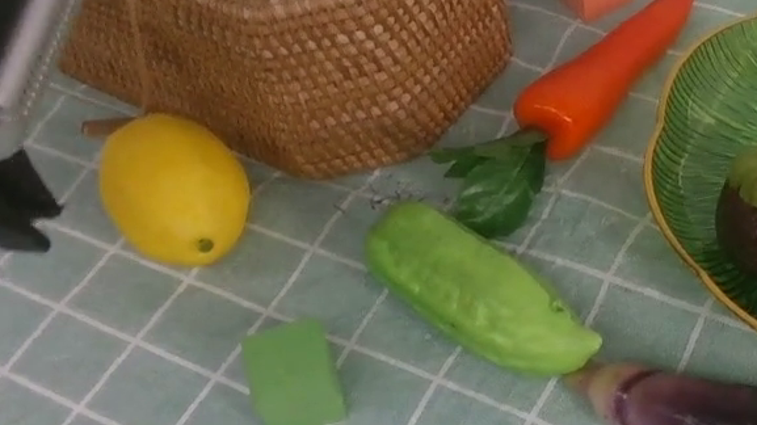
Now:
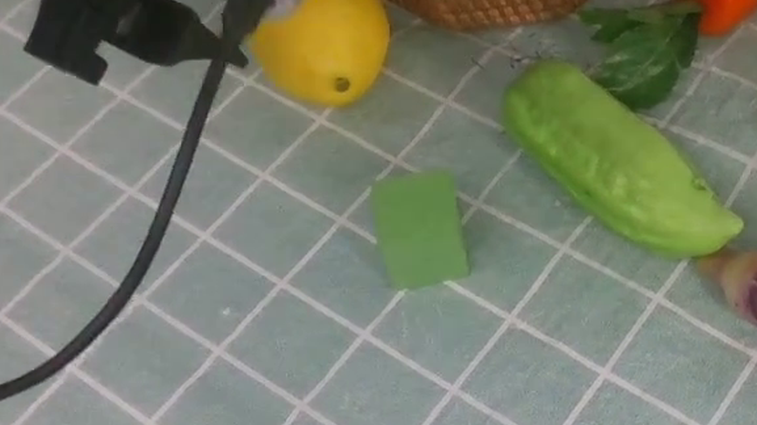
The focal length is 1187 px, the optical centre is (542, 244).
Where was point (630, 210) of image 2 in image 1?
[494, 338]
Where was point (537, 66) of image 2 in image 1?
[395, 207]
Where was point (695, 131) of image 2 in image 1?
[553, 253]
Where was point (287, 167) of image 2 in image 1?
[158, 330]
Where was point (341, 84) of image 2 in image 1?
[205, 245]
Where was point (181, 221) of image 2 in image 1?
[55, 395]
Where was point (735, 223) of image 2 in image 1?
[594, 340]
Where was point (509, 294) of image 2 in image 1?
out of view
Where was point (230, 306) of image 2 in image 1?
out of view
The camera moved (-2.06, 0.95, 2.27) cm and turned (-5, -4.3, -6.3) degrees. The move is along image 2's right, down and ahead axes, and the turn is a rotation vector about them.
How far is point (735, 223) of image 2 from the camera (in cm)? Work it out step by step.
In image 1: (594, 340)
Lens distortion: small
Corrected for the turn = (594, 340) rotated by (5, 4.3, 6.3) degrees = (678, 247)
Parallax in x = 678 - 735 = -57 px
Pixels from centre = 678 - 542 = 136 px
Depth = (focal length × move right - pixels from centre × move ahead) / parallax = (1187 × (-2.06) - 136 × 2.27) / (-57) = (-2445.22 - 308.72) / (-57) = -2753.94 / (-57) = 48.3 cm
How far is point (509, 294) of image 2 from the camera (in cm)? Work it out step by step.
In image 1: out of view, so can't triangulate
Depth ≈ 50.6 cm
